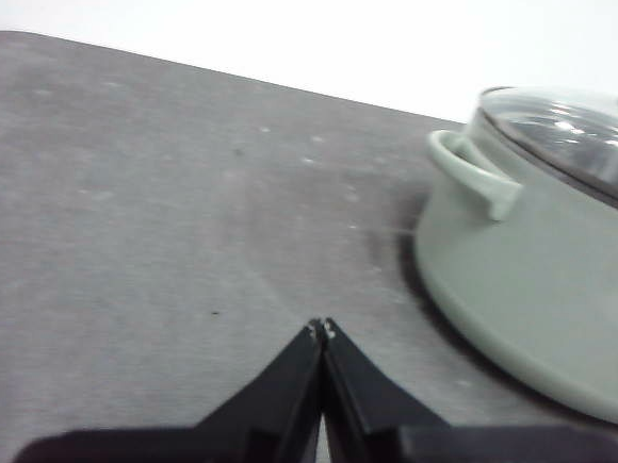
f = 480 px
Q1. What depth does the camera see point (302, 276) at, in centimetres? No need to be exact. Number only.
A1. 36

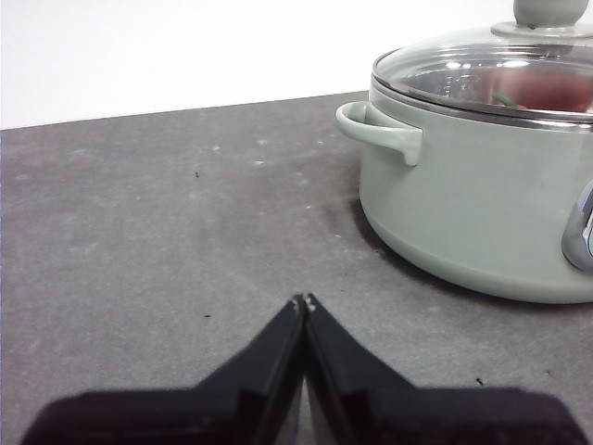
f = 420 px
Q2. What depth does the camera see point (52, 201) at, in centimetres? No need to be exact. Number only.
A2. 46

